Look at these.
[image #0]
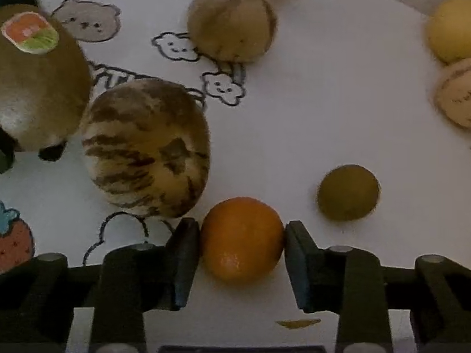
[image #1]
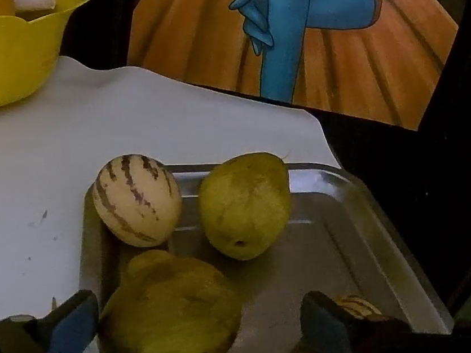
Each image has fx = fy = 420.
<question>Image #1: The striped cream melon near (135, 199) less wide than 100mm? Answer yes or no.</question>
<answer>yes</answer>
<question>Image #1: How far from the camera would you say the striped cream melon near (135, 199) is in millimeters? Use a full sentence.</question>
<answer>From where the picture was taken, the striped cream melon near (135, 199) is about 227mm away.</answer>
